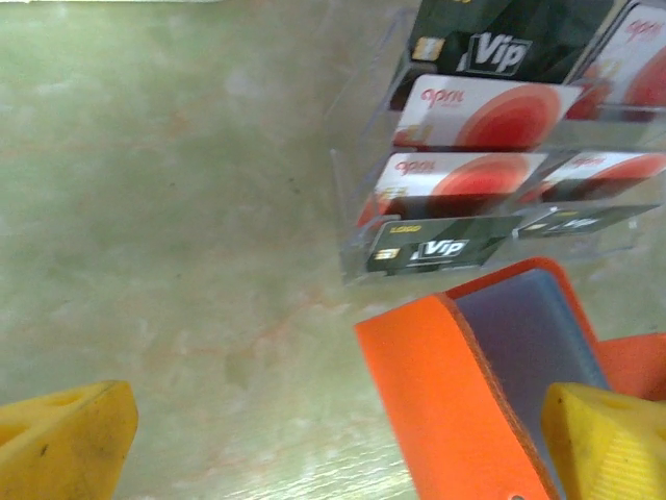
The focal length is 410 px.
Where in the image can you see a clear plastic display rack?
[349,225]

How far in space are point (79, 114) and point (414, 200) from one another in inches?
6.82

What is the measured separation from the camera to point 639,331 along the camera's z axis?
305 millimetres

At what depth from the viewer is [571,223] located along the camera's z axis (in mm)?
256

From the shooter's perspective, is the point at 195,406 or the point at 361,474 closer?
the point at 195,406

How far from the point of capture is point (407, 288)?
0.248 metres

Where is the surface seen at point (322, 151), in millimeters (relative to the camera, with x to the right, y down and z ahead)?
(-6, -58, 242)

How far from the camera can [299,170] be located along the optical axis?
236 mm

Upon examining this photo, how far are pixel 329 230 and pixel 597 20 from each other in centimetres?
15.8

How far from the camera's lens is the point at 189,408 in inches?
7.92

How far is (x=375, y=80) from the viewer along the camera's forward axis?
260mm

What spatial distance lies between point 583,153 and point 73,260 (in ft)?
0.842

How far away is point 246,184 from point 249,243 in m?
0.032

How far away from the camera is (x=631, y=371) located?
0.375 feet

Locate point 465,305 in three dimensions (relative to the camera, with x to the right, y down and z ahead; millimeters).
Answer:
(37, 16, 115)

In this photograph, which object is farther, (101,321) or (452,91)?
(101,321)

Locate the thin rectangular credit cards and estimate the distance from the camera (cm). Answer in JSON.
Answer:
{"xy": [479, 109], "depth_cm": 17.9}

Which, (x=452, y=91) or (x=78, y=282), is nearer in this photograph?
(x=452, y=91)

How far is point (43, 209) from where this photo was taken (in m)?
0.192
